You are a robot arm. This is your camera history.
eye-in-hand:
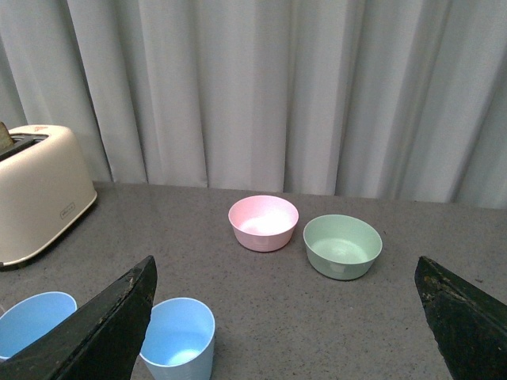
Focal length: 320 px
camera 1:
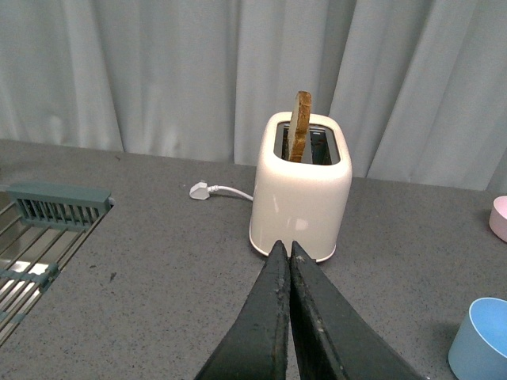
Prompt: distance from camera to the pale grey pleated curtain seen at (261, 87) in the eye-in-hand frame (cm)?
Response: Roughly 57.3 centimetres

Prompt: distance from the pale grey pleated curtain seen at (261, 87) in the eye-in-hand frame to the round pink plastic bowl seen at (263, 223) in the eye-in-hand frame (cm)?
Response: Roughly 24.9 centimetres

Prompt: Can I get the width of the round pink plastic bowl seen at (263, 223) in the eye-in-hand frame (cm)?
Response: Roughly 11.3 centimetres

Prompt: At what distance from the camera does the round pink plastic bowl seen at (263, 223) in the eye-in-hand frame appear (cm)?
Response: Roughly 58.8 centimetres

